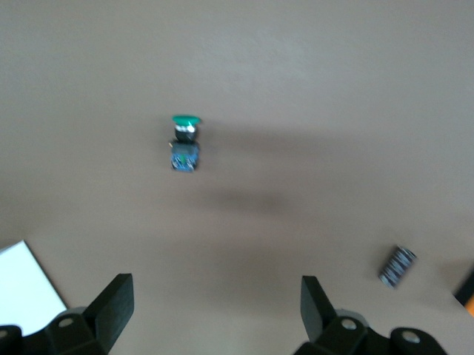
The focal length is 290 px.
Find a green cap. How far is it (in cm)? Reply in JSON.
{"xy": [181, 120], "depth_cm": 40.3}
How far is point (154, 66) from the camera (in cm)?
40.9
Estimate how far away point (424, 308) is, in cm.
48.9
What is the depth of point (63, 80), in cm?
42.3
